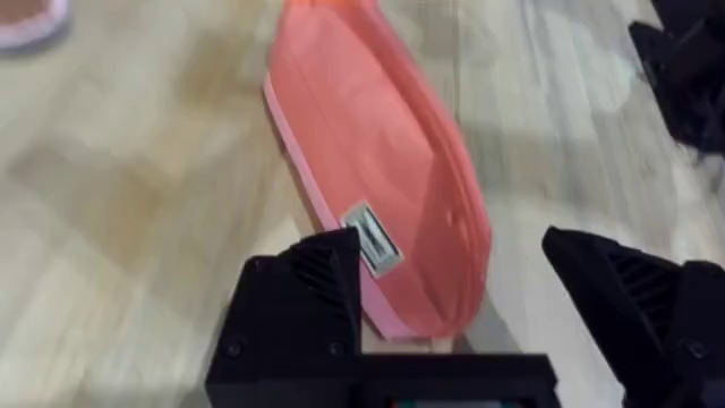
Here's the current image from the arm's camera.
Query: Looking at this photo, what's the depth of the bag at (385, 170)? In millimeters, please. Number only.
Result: 210
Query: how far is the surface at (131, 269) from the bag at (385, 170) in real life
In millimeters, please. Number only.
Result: 141
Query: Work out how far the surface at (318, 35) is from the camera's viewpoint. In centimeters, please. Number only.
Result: 23.3
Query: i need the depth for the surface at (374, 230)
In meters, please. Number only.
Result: 0.220
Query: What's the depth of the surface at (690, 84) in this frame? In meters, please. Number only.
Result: 0.452
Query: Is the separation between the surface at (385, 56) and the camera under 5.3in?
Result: No.
